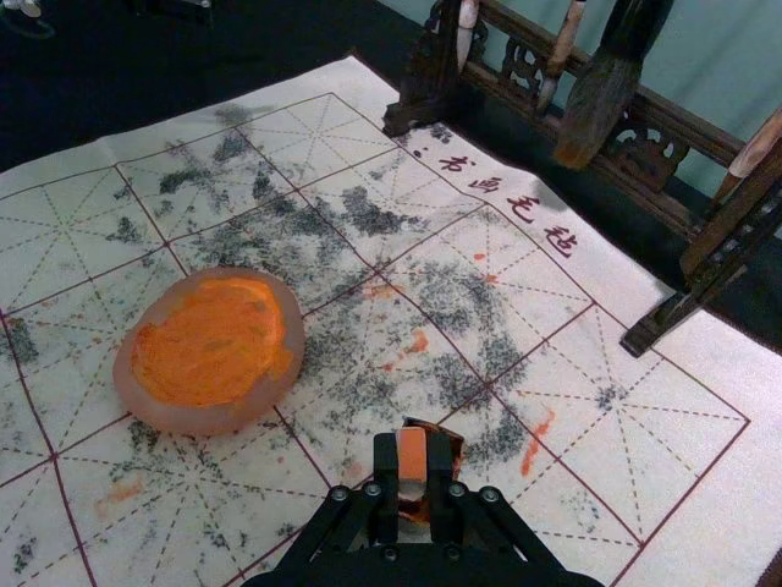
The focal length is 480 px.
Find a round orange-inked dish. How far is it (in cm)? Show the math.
Position in the image: (213, 354)
Endpoints: (144, 419), (285, 286)
Span in pixels = √((285 − 144)² + (419 − 286)²) = 194 px
Actual span ≈ 10.0 cm
Distance = focal length × actual span ÷ span in pixels = 480 × 10.0 ÷ 194 = 24.7 cm
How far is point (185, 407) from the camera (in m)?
0.23
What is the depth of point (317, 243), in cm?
32.2
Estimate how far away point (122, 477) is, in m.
0.22
